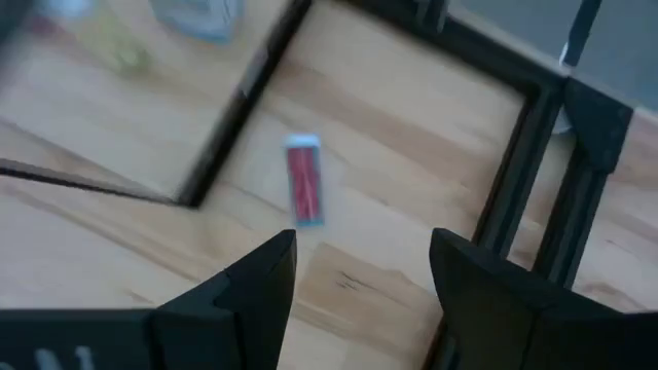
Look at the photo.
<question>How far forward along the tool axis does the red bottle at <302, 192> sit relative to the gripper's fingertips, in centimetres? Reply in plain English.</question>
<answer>The along-axis distance from the fingertips to the red bottle at <302, 192> works out to 12.8 centimetres.</answer>
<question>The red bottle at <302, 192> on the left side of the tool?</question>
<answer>Yes.</answer>
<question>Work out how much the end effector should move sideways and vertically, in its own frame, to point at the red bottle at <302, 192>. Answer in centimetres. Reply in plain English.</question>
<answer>To center the red bottle at <302, 192> on the tool axis, the gripper moves 3.3 centimetres to the left and 3.2 centimetres down.</answer>
